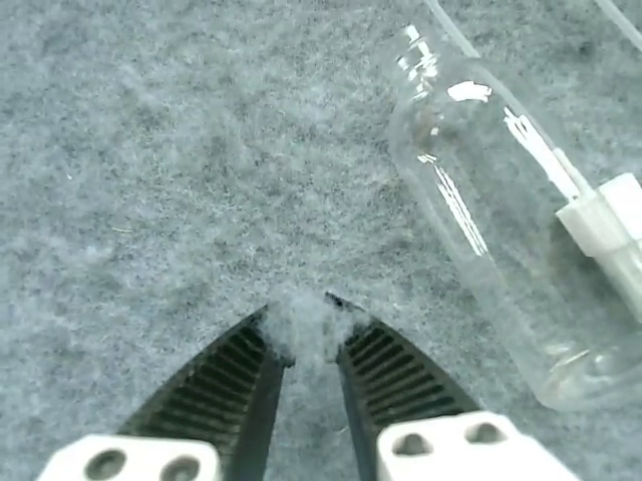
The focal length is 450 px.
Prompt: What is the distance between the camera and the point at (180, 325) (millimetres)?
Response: Its depth is about 145 millimetres.

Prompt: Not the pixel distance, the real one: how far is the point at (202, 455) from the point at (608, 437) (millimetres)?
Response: About 128 millimetres.

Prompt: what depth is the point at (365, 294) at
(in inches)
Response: Depth: 5.7 inches.

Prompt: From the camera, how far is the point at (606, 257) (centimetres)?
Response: Looks like 13.4 centimetres.

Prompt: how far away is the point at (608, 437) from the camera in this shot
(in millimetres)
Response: The point at (608, 437) sits about 138 millimetres away.

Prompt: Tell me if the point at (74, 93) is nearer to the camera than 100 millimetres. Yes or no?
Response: no

